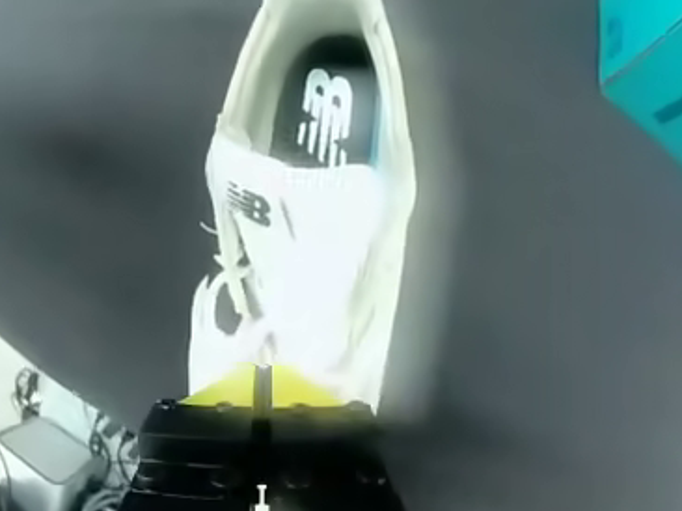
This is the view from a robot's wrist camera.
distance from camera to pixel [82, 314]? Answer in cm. 22.1 cm.
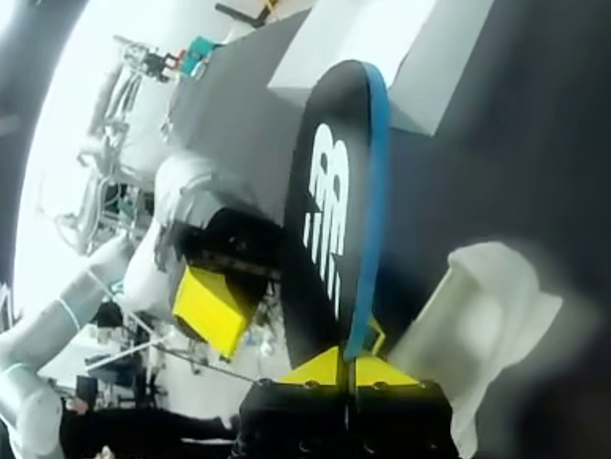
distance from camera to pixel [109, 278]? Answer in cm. 63.7 cm.
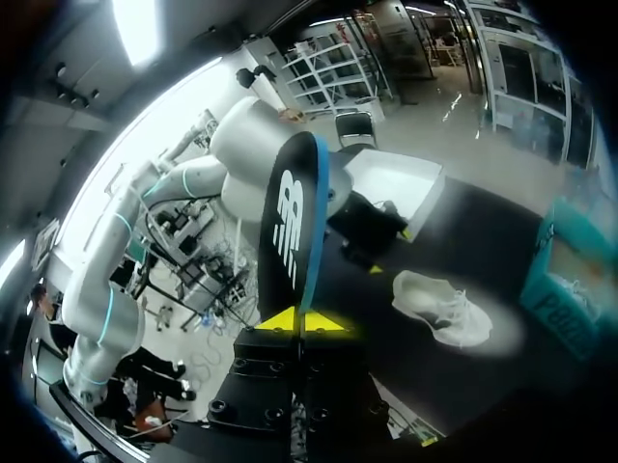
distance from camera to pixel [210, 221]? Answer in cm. 319.2 cm.
